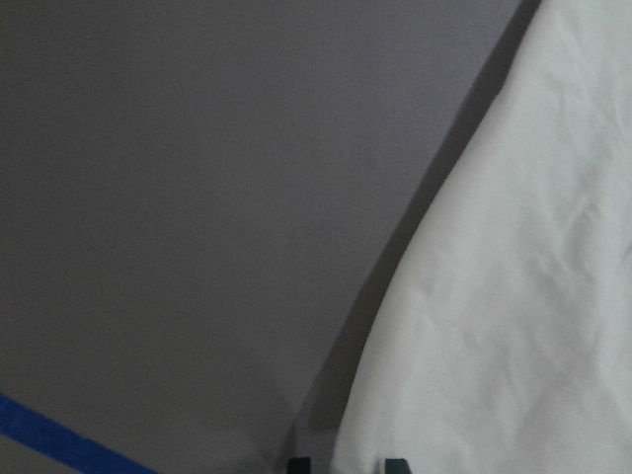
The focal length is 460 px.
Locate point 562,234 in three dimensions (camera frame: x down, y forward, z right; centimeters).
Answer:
(-0.2, 18.5, 9.9)

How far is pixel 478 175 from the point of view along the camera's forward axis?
17.2 cm

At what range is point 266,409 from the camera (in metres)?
0.16

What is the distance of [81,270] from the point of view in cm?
13.8

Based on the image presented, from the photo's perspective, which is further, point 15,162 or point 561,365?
point 561,365

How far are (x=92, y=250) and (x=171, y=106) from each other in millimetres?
50

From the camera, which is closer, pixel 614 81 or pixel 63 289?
pixel 63 289

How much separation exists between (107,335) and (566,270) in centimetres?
17.1

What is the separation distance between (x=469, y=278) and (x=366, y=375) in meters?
0.05

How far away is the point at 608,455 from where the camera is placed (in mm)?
183

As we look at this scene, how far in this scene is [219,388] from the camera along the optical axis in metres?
0.15

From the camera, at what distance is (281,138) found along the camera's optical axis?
15.2 centimetres

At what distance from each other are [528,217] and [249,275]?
11.1 centimetres

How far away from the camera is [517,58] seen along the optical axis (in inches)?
6.88

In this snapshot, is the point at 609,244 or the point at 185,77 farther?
the point at 609,244

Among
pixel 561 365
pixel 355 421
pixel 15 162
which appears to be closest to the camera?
pixel 15 162

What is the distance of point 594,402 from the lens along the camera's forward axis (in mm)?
182

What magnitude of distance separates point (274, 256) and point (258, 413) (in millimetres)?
54

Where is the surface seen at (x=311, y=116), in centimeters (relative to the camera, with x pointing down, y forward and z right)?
(-4.2, 15.4, -0.2)

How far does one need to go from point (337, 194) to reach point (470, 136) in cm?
5.7

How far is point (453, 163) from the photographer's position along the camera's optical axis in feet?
0.56

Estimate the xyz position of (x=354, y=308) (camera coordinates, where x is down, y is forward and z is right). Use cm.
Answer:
(2.5, 16.3, 1.3)

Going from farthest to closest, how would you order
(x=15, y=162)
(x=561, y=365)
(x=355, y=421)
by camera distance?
(x=561, y=365) → (x=355, y=421) → (x=15, y=162)
